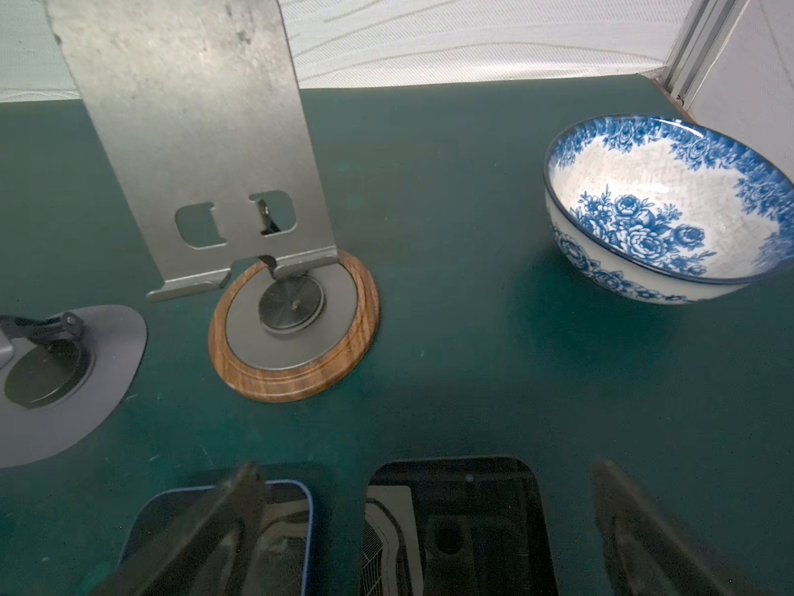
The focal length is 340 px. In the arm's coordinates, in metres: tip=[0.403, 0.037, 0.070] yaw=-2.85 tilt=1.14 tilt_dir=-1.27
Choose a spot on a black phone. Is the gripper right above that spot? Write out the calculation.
Black phone: pixel (454, 527)
Spot straight below the gripper: (422, 511)
Error right in the picture ≈ 0.013 m
Error up in the picture ≈ -0.005 m
Picture right, in the arm's axes = (cos(yaw), sin(yaw)) = (cos(-2.85), sin(-2.85)) = (-0.958, -0.287)
Picture up, in the arm's axes = (-sin(yaw), cos(yaw)) = (0.287, -0.958)
Move = error right × picture right + error up × picture up = 0.013 × (-0.958, -0.287) + (-0.005) × (0.287, -0.958) = (-0.014, 0.001) m
New position = tip + move = (0.403, 0.037) + (-0.014, 0.001) = (0.389, 0.038) m
Distance to move = √((-0.014)² + 0.001²) = 0.014 m
Lined up (within 0.02 m)? 0.014 < 0.02, so yes
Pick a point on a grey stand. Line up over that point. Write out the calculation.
Grey stand: pixel (193, 129)
Spot straight below the gripper: (422, 511)
Error right in the picture ≈ -0.080 m
Error up in the picture ≈ 0.096 m
Picture right, in the arm's axes = (cos(yaw), sin(yaw)) = (cos(-2.85), sin(-2.85)) = (-0.958, -0.287)
Picture up, in the arm's axes = (-sin(yaw), cos(yaw)) = (0.287, -0.958)
Move = error right × picture right + error up × picture up = -0.080 × (-0.958, -0.287) + 0.096 × (0.287, -0.958) = (0.104, -0.069) m
New position = tip + move = (0.403, 0.037) + (0.104, -0.069) = (0.507, -0.032) m
Distance to move = √(0.104² + (-0.069)²) = 0.125 m
Lined up already (within 0.02 m)? 0.125 ≥ 0.02, so no
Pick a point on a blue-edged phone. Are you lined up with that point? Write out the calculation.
Blue-edged phone: pixel (287, 520)
Spot straight below the gripper: (422, 511)
Error right in the picture ≈ -0.055 m
Error up in the picture ≈ -0.003 m
Picture right, in the arm's axes = (cos(yaw), sin(yaw)) = (cos(-2.85), sin(-2.85)) = (-0.958, -0.287)
Picture up, in the arm's axes = (-sin(yaw), cos(yaw)) = (0.287, -0.958)
Move = error right × picture right + error up × picture up = -0.055 × (-0.958, -0.287) + (-0.003) × (0.287, -0.958) = (0.052, 0.019) m
New position = tip + move = (0.403, 0.037) + (0.052, 0.019) = (0.455, 0.056) m
Distance to move = √(0.052² + 0.019²) = 0.055 m
Lined up (within 0.02 m)? 0.055 ≥ 0.02, so no
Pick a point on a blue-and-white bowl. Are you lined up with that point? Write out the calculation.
Blue-and-white bowl: pixel (605, 278)
Spot straight below the gripper: (422, 511)
Error right in the picture ≈ 0.092 m
Error up in the picture ≈ 0.087 m
Picture right, in the arm's axes = (cos(yaw), sin(yaw)) = (cos(-2.85), sin(-2.85)) = (-0.958, -0.287)
Picture up, in the arm's axes = (-sin(yaw), cos(yaw)) = (0.287, -0.958)
Move = error right × picture right + error up × picture up = 0.092 × (-0.958, -0.287) + 0.087 × (0.287, -0.958) = (-0.063, -0.110) m
New position = tip + move = (0.403, 0.037) + (-0.063, -0.110) = (0.340, -0.073) m
Distance to move = √((-0.063)² + (-0.110)²) = 0.127 m
Lined up (within 0.02 m)? 0.127 ≥ 0.02, so no
